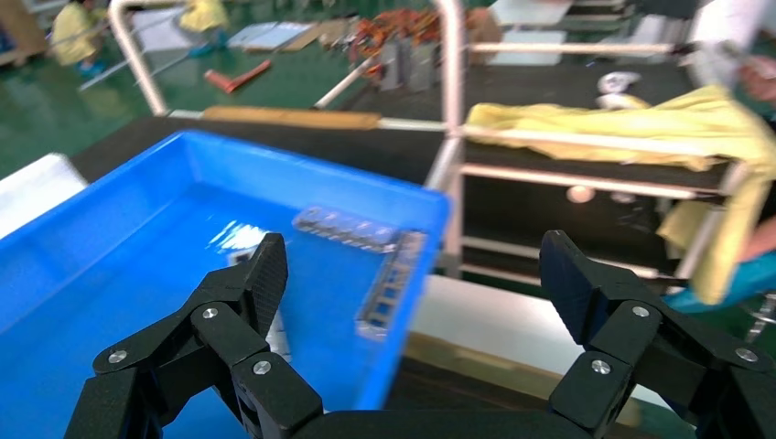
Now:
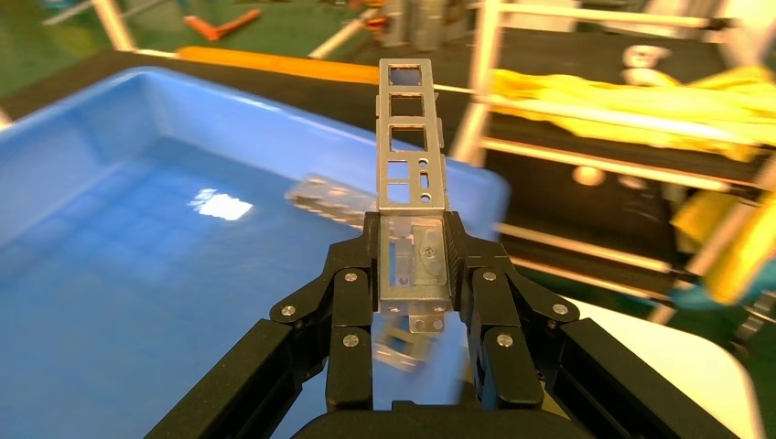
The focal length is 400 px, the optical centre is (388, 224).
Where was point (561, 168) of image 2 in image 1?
[555, 189]
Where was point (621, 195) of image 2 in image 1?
[614, 210]
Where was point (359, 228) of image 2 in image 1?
[349, 243]
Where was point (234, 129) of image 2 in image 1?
[252, 174]
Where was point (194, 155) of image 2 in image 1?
[222, 196]
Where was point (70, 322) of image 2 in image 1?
[141, 318]
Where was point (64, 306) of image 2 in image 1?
[136, 308]
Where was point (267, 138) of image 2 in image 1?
[277, 179]
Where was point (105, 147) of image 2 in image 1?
[156, 194]
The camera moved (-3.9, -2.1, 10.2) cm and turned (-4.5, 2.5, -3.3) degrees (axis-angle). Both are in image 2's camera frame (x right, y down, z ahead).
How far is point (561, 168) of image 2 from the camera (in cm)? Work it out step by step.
Match in image 1: (555, 189)
Lens distortion: small
Without the rotation = (555, 189) rotated by (4.5, -2.5, 3.3) degrees = (539, 167)
Parallax in x = 539 - 561 = -22 px
Pixels from centre = 539 - 388 = 151 px
Depth = (focal length * move right - pixels from centre * move ahead) / parallax = (400 * (-3.9) - 151 * 10.2) / (-22) = (-1560 - 1540.2) / (-22) = -3100.2 / (-22) = 140.9 cm
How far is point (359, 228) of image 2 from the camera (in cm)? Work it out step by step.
Match in image 1: (349, 243)
Lens distortion: small
Without the rotation = (349, 243) rotated by (4.5, -2.5, 3.3) degrees = (331, 209)
Parallax in x = 331 - 359 = -28 px
Pixels from centre = 331 - 388 = -57 px
Depth = (focal length * move right - pixels from centre * move ahead) / parallax = (400 * (-3.9) - (-57) * 10.2) / (-28) = (-1560 - (-581.4)) / (-28) = -978.6 / (-28) = 35.0 cm
